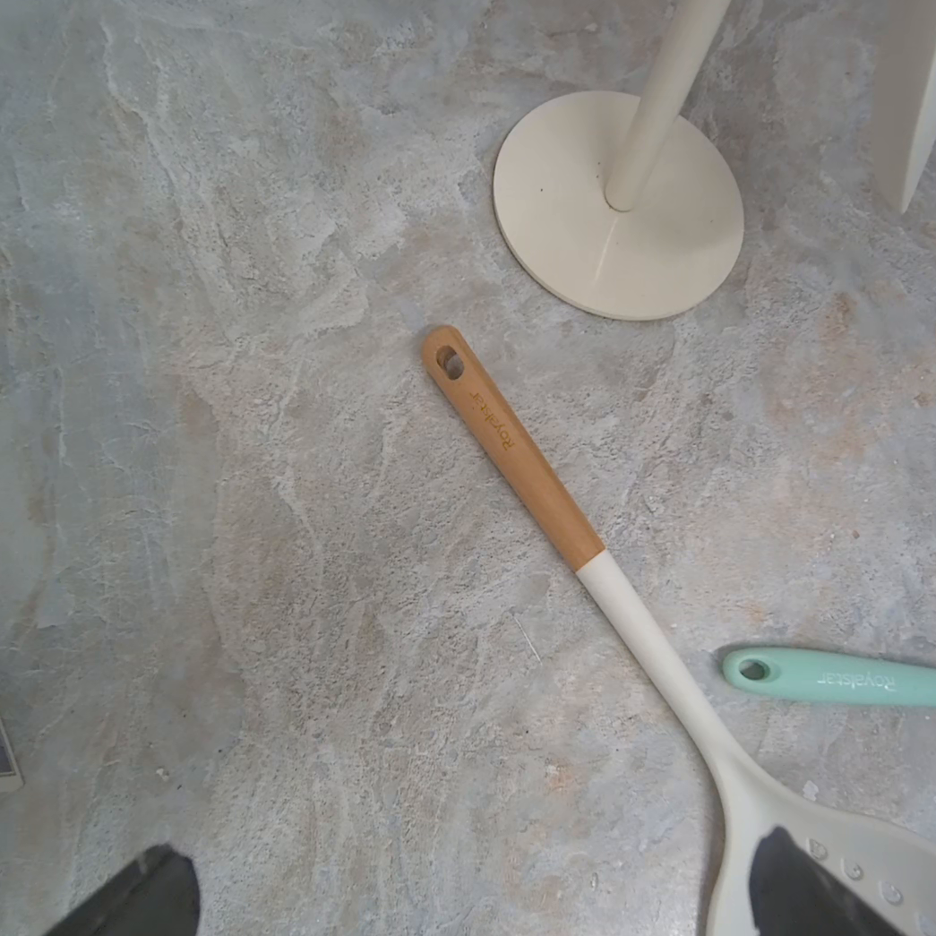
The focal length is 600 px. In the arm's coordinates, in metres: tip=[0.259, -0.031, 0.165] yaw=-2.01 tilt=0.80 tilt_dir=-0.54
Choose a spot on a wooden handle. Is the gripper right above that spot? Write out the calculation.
Wooden handle: pixel (450, 360)
Spot straight below the gripper: (440, 790)
Offset right in the picture ≈ 0.002 m
Offset up in the picture ≈ 0.174 m
Picture right, in the arm's axes = (cos(yaw), sin(yaw)) = (cos(-2.01), sin(-2.01)) = (-0.425, -0.905)
Picture up, in the arm's axes = (-sin(yaw), cos(yaw)) = (0.905, -0.425)
Move = offset right × picture right + offset up × picture up = 0.002 × (-0.425, -0.905) + 0.174 × (0.905, -0.425) = (0.157, -0.076) m
Goal = tip + move = (0.259, -0.031) + (0.157, -0.076) = (0.416, -0.107) m
Distance to move = √(0.157² + (-0.076)²) = 0.174 m
Lined up (within 0.02 m)? 0.174 ≥ 0.02, so no
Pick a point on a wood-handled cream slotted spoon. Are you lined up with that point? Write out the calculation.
Wood-handled cream slotted spoon: pixel (928, 894)
Spot straight below the gripper: (440, 790)
Offset right in the picture ≈ 0.205 m
Offset up in the picture ≈ -0.039 m
Picture right, in the arm's axes = (cos(yaw), sin(yaw)) = (cos(-2.01), sin(-2.01)) = (-0.425, -0.905)
Picture up, in the arm's axes = (-sin(yaw), cos(yaw)) = (0.905, -0.425)
Move = offset right × picture right + offset up × picture up = 0.205 × (-0.425, -0.905) + (-0.039) × (0.905, -0.425) = (-0.122, -0.169) m
Goal = tip + move = (0.259, -0.031) + (-0.122, -0.169) = (0.137, -0.200) m
Distance to move = √((-0.122)² + (-0.169)²) = 0.208 m
Lined up (within 0.02 m)? 0.208 ≥ 0.02, so no
